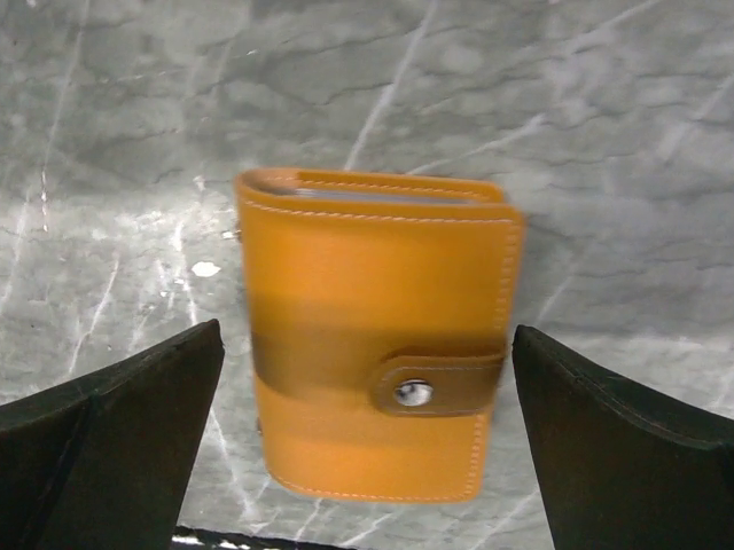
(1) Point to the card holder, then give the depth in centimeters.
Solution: (383, 366), 13.4 centimetres
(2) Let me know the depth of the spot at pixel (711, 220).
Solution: 14.0 centimetres
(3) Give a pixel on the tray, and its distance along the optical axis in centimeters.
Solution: not visible
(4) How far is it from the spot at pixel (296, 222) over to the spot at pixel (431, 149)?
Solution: 4.4 centimetres
